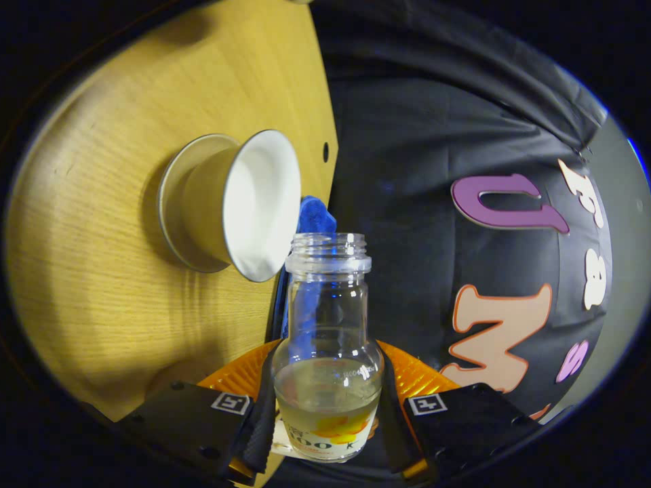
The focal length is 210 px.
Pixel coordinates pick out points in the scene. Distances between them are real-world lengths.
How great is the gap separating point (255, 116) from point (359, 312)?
0.729 ft

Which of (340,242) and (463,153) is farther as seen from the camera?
(463,153)

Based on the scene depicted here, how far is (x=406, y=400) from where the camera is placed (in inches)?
2.20

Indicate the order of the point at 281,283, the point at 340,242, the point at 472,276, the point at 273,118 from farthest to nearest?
the point at 472,276, the point at 281,283, the point at 273,118, the point at 340,242

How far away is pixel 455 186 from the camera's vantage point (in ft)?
1.55

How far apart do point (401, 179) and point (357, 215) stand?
0.18 metres

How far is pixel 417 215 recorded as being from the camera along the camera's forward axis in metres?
0.49

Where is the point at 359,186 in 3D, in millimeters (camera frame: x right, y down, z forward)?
(98, -190, 571)

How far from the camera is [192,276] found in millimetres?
128

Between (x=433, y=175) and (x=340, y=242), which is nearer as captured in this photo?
(x=340, y=242)

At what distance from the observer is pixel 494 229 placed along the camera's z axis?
0.40 m

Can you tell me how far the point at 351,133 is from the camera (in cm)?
56.1

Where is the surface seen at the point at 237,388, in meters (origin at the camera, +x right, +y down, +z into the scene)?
(-0.044, 0.077, 0.066)

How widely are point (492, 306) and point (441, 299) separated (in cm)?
16.0

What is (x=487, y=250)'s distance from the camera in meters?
0.41

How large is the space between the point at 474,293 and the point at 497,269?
107mm

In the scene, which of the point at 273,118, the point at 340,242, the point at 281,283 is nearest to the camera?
the point at 340,242

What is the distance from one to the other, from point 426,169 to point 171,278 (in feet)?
2.11

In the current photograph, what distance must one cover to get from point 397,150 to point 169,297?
25.57 inches

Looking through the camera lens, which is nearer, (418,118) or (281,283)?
(281,283)

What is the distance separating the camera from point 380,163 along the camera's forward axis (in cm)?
56.1

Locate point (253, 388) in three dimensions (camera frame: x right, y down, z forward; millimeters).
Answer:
(-36, 78, 69)

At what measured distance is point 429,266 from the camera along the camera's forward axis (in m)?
0.45
